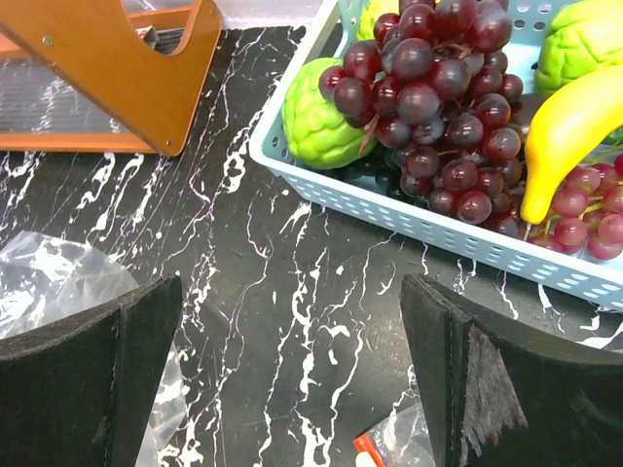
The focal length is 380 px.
<question>Quick check: fingertips to the yellow plastic banana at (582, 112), along the approach axis, how far?
A) 1.7 inches
B) 0.8 inches
C) 3.6 inches</question>
<answer>C</answer>
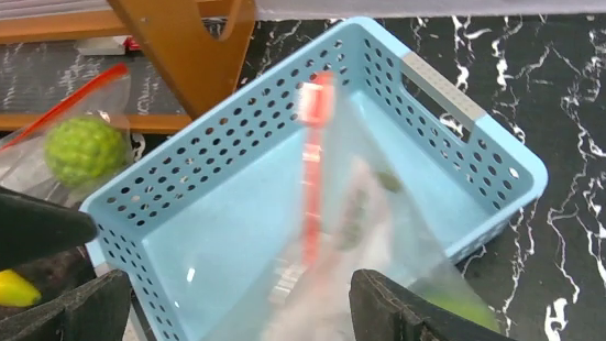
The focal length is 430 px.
<question>Quick check: fingertips to the yellow banana, along the approach axis, how far?
A) 14.7 inches
B) 4.7 inches
C) 8.3 inches</question>
<answer>B</answer>
